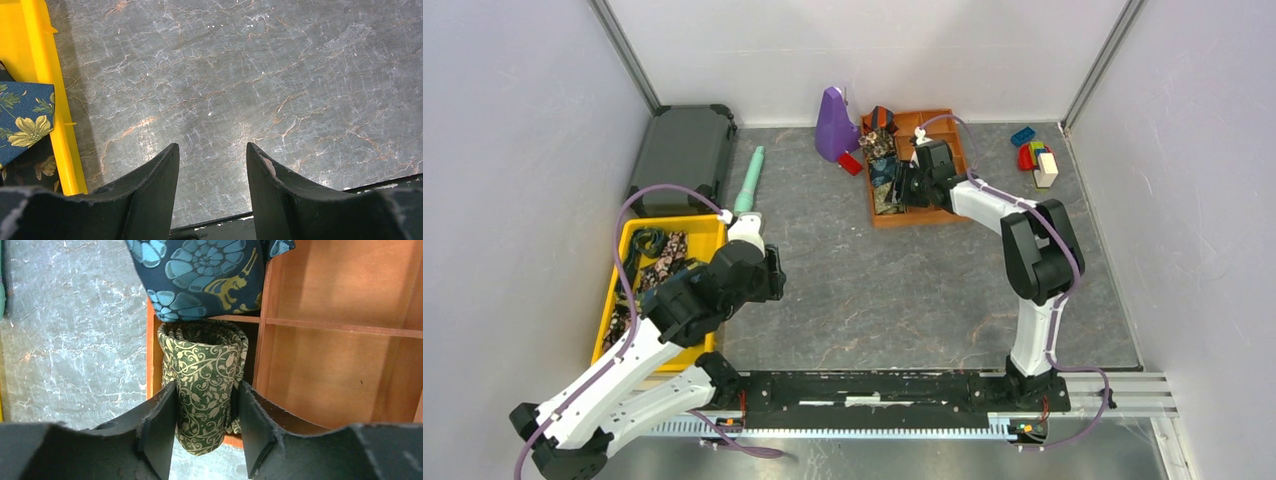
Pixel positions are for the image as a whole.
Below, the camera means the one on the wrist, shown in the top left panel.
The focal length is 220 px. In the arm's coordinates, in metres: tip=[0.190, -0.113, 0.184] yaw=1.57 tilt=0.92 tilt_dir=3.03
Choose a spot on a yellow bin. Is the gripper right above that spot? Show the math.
Yellow bin: pixel (61, 127)
Going straight down, the gripper lands at: (196, 136)
Error right in the image ≈ -0.155 m
Error up in the image ≈ 0.014 m
Image right, in the arm's axes = (cos(yaw), sin(yaw)) = (cos(1.57), sin(1.57)) = (0.001, 1.000)
Image up, in the arm's axes = (-sin(yaw), cos(yaw)) = (-1.000, 0.001)
Move = error right × image right + error up × image up = -0.155 × (0.001, 1.000) + 0.014 × (-1.000, 0.001) = (-0.014, -0.155) m
Goal = tip + move = (0.190, -0.113) + (-0.014, -0.155) = (0.176, -0.268) m
Length of the move = √((-0.014)² + (-0.155)²) = 0.156 m
Lined up (within 0.02 m)? 0.156 ≥ 0.02, so no
